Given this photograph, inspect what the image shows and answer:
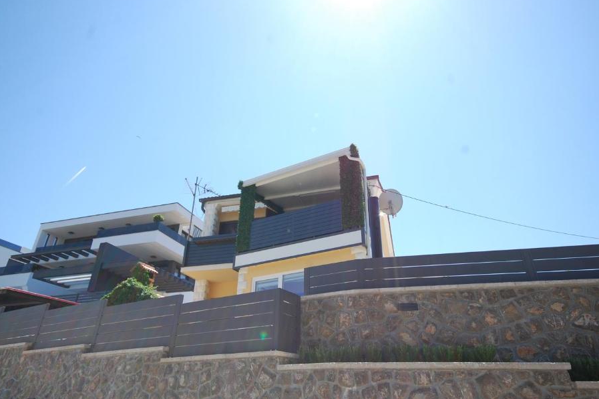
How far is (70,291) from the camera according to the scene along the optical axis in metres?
31.9

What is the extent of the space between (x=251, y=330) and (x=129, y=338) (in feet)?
13.0

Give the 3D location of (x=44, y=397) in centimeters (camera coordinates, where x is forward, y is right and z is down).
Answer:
(1069, -703, 547)

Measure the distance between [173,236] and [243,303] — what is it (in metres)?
26.1

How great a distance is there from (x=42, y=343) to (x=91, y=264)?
1975 cm

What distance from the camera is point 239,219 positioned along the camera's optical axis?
53.6 feet

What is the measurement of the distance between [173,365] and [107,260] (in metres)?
20.2

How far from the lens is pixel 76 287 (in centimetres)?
3238

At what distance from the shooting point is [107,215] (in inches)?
1419

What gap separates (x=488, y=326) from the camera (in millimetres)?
7321

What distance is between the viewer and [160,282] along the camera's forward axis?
24.3m

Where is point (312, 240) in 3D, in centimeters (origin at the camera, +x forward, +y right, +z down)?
(1399, 45, 149)

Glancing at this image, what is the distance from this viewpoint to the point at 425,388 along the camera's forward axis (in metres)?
6.11

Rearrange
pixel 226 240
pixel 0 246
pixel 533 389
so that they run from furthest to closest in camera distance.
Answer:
pixel 0 246 > pixel 226 240 > pixel 533 389

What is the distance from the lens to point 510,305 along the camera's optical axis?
7.35m

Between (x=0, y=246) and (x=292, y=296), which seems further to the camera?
(x=0, y=246)

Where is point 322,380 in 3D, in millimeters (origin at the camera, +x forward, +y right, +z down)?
(6764, 404, 3139)

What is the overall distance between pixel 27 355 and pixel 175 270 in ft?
66.9

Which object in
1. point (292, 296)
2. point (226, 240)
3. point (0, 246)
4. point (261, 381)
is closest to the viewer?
point (261, 381)

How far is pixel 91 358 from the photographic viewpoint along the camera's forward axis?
10.3m

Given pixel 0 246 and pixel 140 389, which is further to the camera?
pixel 0 246

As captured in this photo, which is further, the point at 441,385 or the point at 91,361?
the point at 91,361

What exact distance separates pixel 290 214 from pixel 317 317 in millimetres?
6868
